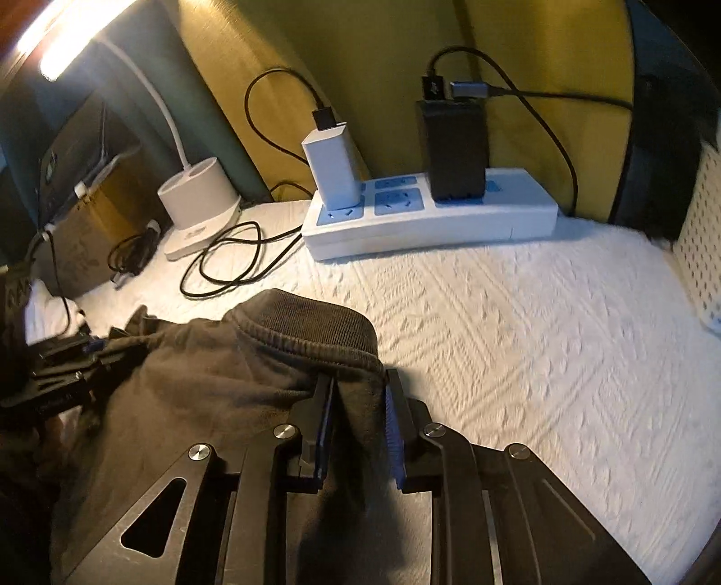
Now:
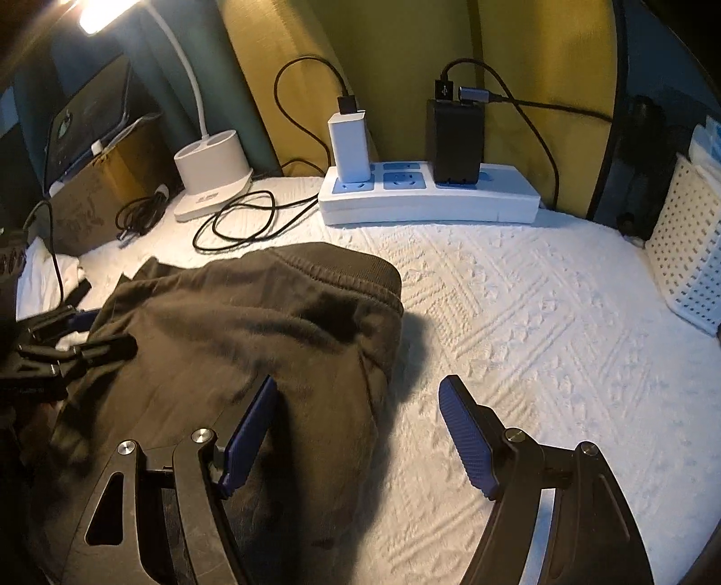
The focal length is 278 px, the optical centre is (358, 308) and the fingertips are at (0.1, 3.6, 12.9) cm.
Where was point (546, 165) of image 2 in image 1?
[561, 165]
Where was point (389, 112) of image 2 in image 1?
[376, 120]
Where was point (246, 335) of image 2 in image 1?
[221, 406]
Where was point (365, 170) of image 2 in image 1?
[352, 193]
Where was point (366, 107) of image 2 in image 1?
[347, 118]
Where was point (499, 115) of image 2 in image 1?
[502, 111]
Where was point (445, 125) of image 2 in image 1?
[438, 131]
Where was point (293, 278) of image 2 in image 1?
[258, 349]
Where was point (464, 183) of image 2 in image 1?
[468, 198]
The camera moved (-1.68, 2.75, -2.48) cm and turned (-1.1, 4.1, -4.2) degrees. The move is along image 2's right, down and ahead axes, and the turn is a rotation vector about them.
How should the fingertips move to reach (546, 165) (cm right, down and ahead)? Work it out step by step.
In image 1: (561, 165)
Lens distortion: too large to triangulate
Estimated depth ≈ 17.8 cm
Right of the camera ≈ 16.4 cm
Down from the camera ≈ -12.5 cm
Offset = (right, down, depth) - fingertips = (16.4, -12.5, 17.8) - (0.1, 3.6, 12.9) = (16.3, -16.1, 4.9) cm
Between the fingers? no
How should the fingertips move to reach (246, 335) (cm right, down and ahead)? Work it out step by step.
In image 1: (221, 406)
Lens distortion: too large to triangulate
Estimated depth ≈ 12.7 cm
Right of the camera ≈ -5.5 cm
Down from the camera ≈ 1.3 cm
Offset = (right, down, depth) - fingertips = (-5.5, 1.3, 12.7) - (0.1, 3.6, 12.9) = (-5.6, -2.3, -0.2) cm
Between the fingers? no
